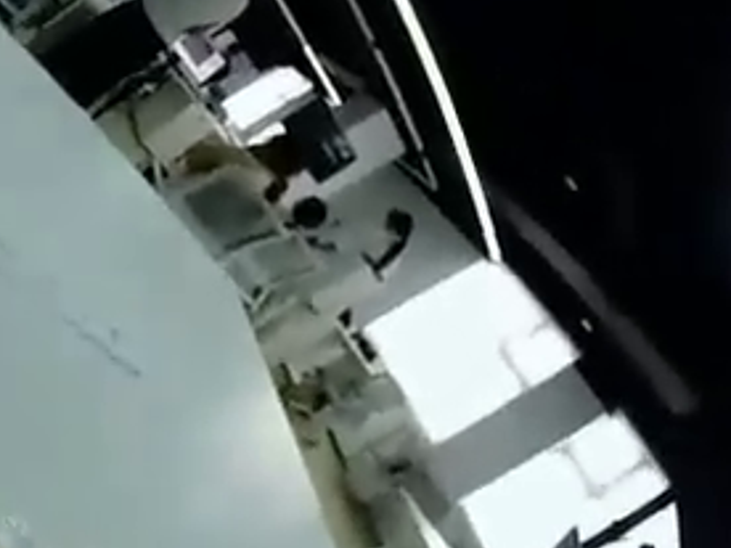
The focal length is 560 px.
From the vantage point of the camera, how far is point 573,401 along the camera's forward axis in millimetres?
4972

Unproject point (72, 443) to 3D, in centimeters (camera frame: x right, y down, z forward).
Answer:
(-19.2, 10.8, 32.1)

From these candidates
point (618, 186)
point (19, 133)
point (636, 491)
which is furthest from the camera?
point (636, 491)

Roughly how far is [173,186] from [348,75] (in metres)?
5.513

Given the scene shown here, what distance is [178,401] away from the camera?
1.761ft

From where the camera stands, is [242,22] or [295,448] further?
[242,22]

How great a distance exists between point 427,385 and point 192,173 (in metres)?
3.660

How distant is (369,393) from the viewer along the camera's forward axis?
485.3cm

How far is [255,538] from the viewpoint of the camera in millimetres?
511

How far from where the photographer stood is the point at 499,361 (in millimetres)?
5398

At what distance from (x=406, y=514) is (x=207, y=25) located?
8.036ft

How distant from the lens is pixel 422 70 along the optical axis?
5550 millimetres

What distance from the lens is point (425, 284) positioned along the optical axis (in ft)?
20.223

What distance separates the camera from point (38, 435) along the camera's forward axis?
11.42 inches

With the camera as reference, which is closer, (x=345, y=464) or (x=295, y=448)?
(x=295, y=448)

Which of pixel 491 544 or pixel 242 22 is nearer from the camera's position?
pixel 242 22

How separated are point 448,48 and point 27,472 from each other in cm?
484.7

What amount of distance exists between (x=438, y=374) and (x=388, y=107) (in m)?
3.485

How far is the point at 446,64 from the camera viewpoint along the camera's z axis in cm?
474.6

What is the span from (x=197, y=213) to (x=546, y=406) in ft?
12.722

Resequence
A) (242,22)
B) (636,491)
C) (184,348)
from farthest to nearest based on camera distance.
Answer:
(636,491) > (242,22) > (184,348)

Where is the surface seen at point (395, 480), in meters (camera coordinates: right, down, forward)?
(0.304, 1.766, 4.652)

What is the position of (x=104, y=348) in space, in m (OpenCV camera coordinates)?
(-0.227, 0.060, 0.450)
